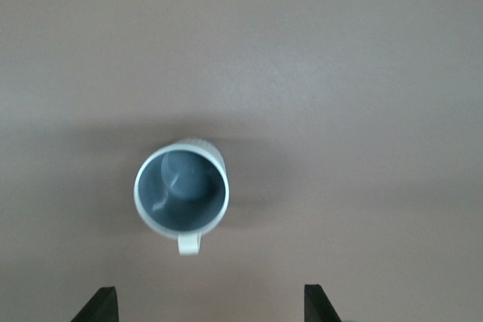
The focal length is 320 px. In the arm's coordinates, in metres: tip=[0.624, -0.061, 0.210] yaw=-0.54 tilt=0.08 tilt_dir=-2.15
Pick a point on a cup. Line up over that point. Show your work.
Cup: at (182, 191)
Where the gripper would land: (218, 217)
Gap right in the image ≈ -0.046 m
Gap up in the image ≈ 0.001 m
Image right, in the arm's axes = (cos(yaw), sin(yaw)) = (cos(-0.54), sin(-0.54)) = (0.858, -0.514)
Image up, in the arm's axes = (-sin(yaw), cos(yaw)) = (0.514, 0.858)
Move = gap right · image right + gap up · image up = -0.046 · (0.858, -0.514) + 0.001 · (0.514, 0.858) = (-0.039, 0.025) m
Target = tip + move = (0.624, -0.061) + (-0.039, 0.025) = (0.585, -0.036) m
Length of the move = √((-0.039)² + 0.025²) = 0.046 m
Lined up before the move (within 0.02 m)? 0.046 ≥ 0.02, so no
